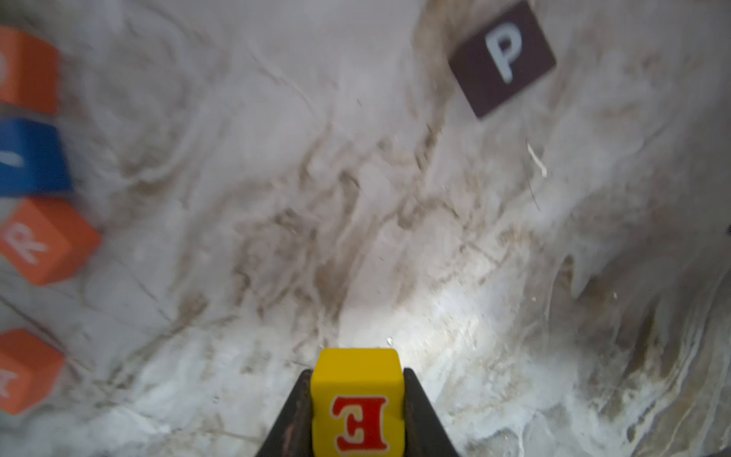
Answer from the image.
What's the depth to the point at <326, 160> in cm? Answer: 12.6
Is the point at <93, 195> nearer than 30 centimeters to the camera or not? Answer: Yes.
What's the distance between the point at <190, 230> and the point at <326, 160> in cm? Answer: 7.7
Camera distance of the point at <190, 230> in cm? Answer: 13.2
Can you estimate how far the point at <197, 339> is from the point at <462, 358> in cm? Answer: 14.3
How much distance separates the camera from the point at <197, 339> in cm? Answer: 13.9
